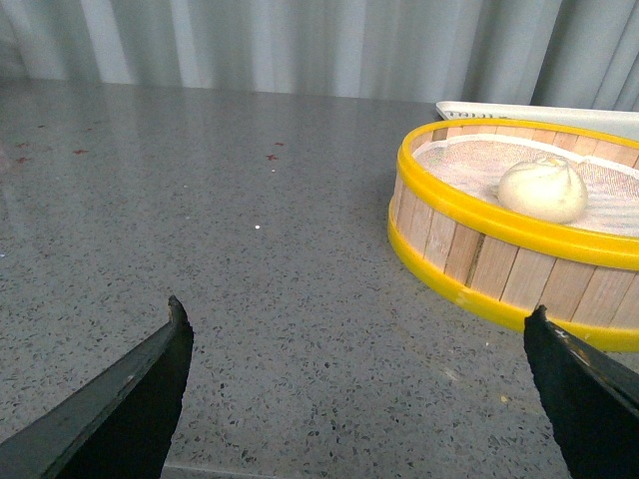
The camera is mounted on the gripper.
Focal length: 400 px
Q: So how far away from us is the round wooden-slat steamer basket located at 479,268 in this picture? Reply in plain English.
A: Close to 227 mm.
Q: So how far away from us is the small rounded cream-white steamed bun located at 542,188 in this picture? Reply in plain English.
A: Close to 268 mm.
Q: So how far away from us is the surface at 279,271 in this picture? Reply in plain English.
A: Close to 266 mm.
